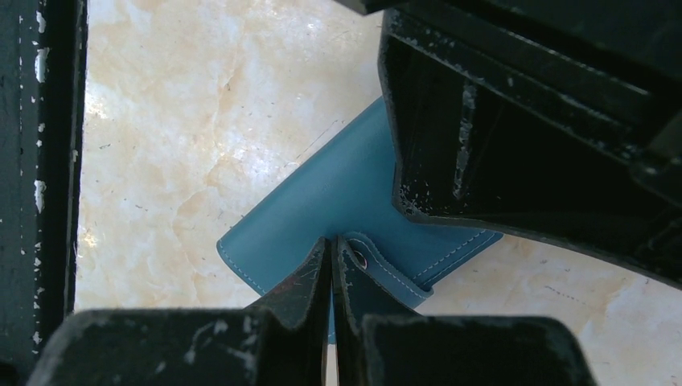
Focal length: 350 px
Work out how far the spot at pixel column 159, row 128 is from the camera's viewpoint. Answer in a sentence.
The photo places the spot at pixel column 159, row 128 at a depth of 16 centimetres.
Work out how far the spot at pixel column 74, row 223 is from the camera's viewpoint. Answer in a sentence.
The photo places the spot at pixel column 74, row 223 at a depth of 18 centimetres.
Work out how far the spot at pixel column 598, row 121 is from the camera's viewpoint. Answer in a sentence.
The photo places the spot at pixel column 598, row 121 at a depth of 5 centimetres.
